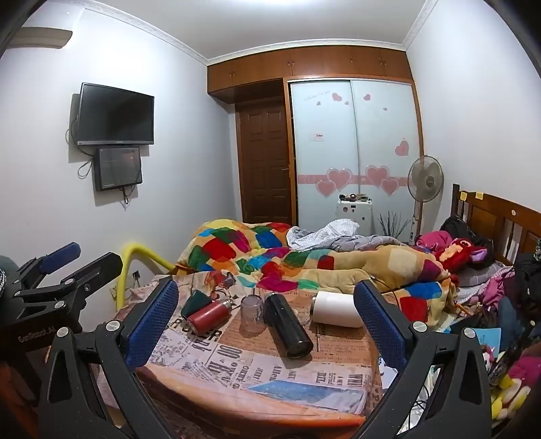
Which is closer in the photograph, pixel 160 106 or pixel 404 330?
pixel 404 330

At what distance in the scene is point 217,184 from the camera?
2.762m

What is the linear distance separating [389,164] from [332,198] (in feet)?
2.536

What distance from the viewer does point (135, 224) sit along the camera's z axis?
144.0 centimetres

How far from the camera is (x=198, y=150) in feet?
7.474

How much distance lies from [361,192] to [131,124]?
7.561 ft

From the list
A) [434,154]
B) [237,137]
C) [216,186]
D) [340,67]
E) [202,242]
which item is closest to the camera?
[202,242]

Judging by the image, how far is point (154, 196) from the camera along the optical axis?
164.1cm

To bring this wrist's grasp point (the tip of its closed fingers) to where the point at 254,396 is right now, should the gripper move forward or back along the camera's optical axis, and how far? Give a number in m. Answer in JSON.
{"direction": "forward", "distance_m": 0.175}

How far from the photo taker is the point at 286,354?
0.377 meters

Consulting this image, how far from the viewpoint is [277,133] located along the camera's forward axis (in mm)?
2845

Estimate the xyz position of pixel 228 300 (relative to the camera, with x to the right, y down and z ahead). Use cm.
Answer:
(-12.8, 27.6, 70.7)

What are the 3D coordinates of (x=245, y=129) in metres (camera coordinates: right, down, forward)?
(-0.276, -1.429, 2.964)

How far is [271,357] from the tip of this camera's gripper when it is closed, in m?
0.382

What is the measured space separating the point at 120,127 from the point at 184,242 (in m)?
1.322

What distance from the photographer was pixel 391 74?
1.593 metres

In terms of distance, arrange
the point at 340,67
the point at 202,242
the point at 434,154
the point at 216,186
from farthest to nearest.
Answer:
the point at 216,186 > the point at 340,67 > the point at 434,154 > the point at 202,242

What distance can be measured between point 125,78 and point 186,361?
1892 millimetres

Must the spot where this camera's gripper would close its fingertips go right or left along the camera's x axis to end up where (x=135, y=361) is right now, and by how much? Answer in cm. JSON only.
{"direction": "left", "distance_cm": 5.7}

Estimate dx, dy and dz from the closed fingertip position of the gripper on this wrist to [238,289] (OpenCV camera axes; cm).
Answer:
(-9.8, 22.1, 65.6)

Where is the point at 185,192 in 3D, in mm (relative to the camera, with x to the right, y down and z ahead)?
(-826, -329, 2087)

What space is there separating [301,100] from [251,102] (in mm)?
1082

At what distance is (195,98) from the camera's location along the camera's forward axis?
208.2 centimetres

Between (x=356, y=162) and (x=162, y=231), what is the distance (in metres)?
2.100

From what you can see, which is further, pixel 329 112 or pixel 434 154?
pixel 329 112

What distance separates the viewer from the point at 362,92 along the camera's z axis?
1.802 m

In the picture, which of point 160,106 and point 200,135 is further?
point 200,135
